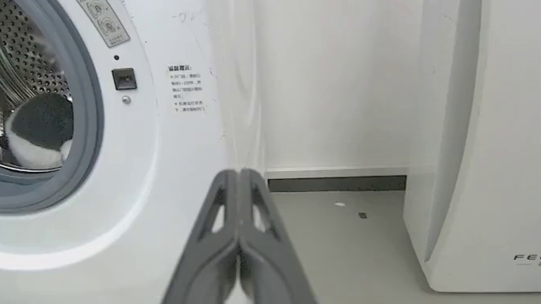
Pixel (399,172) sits 98cm from the camera.
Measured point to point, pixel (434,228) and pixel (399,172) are 31cm apart.
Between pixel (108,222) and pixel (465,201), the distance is 51cm.
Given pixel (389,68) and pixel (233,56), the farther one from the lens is pixel (389,68).
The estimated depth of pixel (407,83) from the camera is 88cm.
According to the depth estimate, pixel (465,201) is 60cm from the camera.
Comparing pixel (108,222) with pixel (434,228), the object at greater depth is pixel (434,228).
